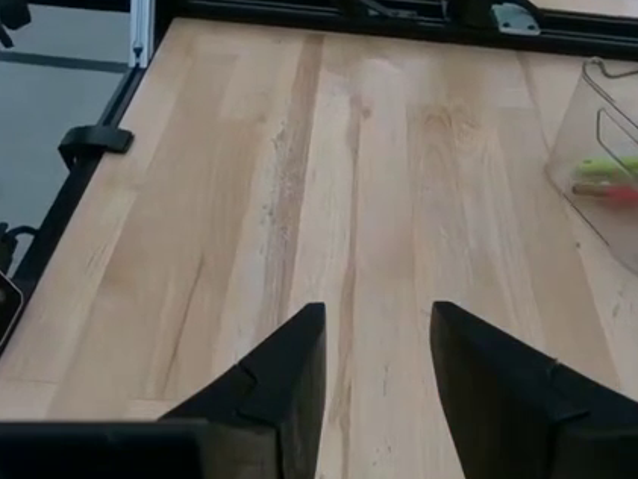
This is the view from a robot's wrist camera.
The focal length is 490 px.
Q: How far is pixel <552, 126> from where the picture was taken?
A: 0.507 m, roughly.
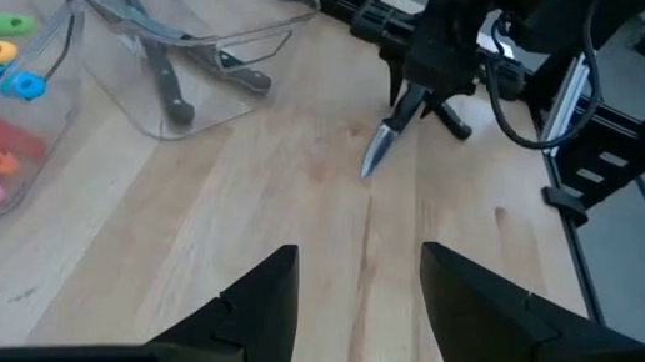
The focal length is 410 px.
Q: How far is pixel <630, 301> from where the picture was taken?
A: 1.661 m, roughly.
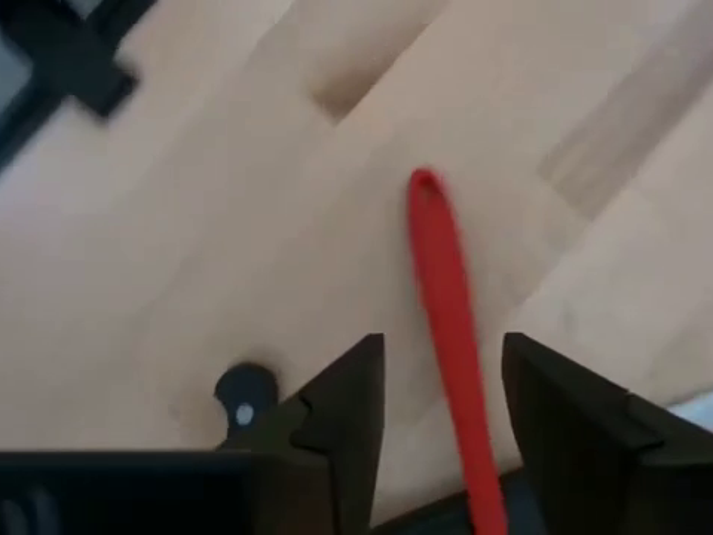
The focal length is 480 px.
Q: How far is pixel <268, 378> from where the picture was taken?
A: 0.169 m, roughly.
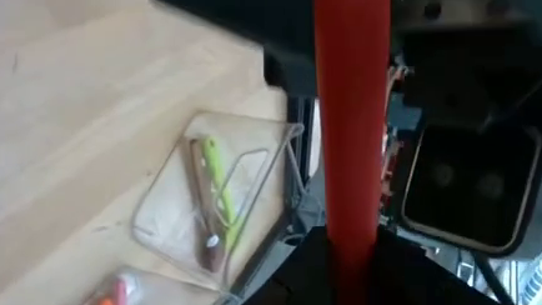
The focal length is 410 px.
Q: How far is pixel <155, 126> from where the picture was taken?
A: 0.362 m, roughly.
